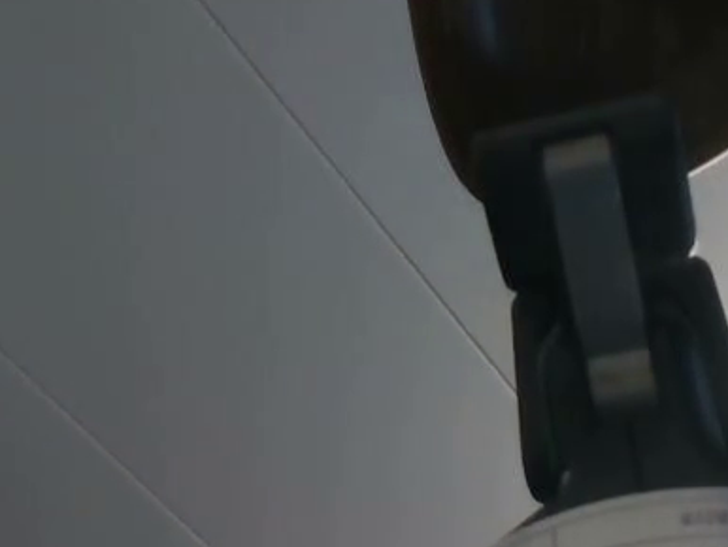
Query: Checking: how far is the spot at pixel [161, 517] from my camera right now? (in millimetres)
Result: 1242 millimetres from the camera.
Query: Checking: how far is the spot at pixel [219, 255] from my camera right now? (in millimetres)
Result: 1175 millimetres from the camera.
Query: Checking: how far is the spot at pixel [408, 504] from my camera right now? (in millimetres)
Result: 1279 millimetres from the camera.
